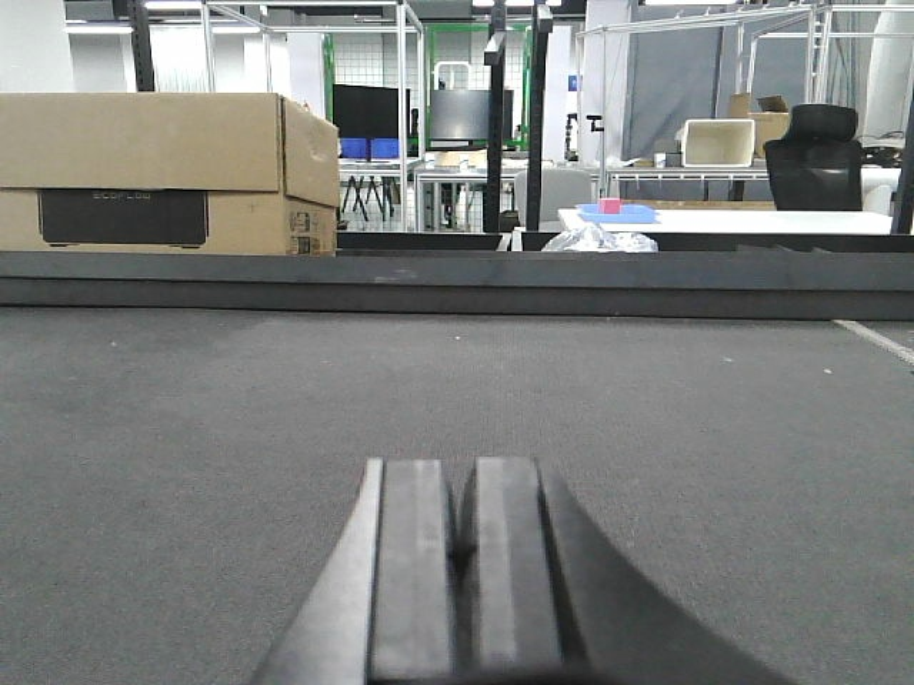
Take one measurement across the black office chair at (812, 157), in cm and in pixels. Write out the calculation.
Real size ≈ 36.8 cm
Edges: (766, 157), (863, 157)
Apparent size = 863 - 766 = 97 px
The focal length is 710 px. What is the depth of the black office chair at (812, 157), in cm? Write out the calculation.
Depth = focal length × real size / apparent size = 710 × 36.8 / 97 = 269.4 cm
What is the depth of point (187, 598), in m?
0.377
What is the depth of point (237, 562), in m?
0.408
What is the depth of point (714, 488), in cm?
48.7
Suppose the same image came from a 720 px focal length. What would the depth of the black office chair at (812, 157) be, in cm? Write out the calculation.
Depth = focal length × real size / apparent size = 720 × 36.8 / 97 = 273.2 cm
